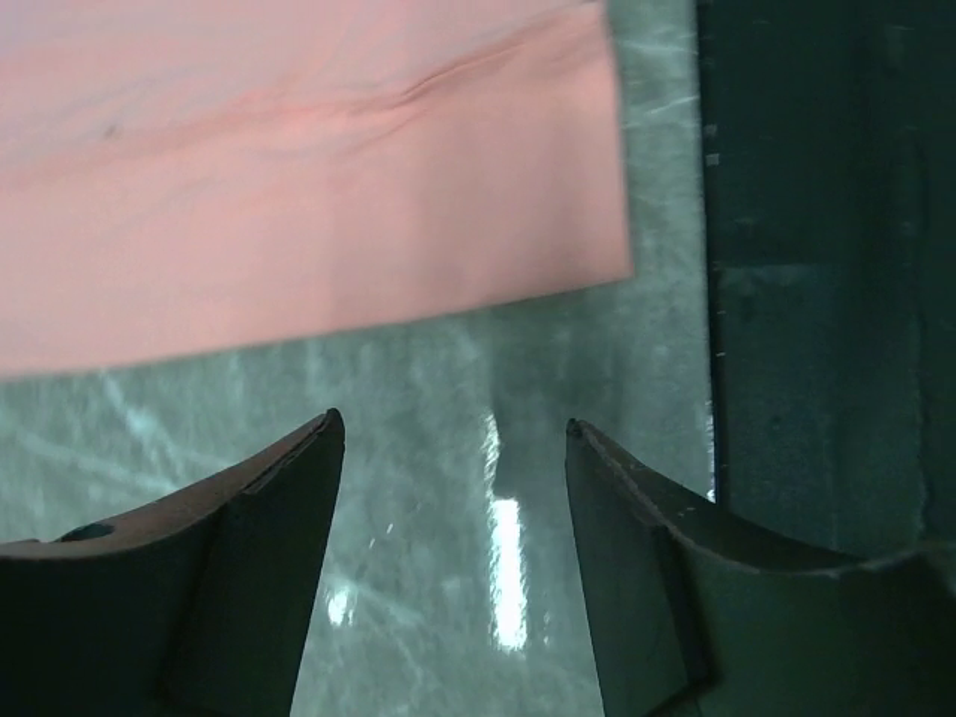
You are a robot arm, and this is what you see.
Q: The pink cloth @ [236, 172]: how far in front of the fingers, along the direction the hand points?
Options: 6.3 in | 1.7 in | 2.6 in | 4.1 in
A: 6.3 in
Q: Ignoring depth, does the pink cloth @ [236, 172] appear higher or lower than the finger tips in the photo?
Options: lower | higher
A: higher
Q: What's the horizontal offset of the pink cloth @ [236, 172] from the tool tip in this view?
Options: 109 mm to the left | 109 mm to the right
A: 109 mm to the left
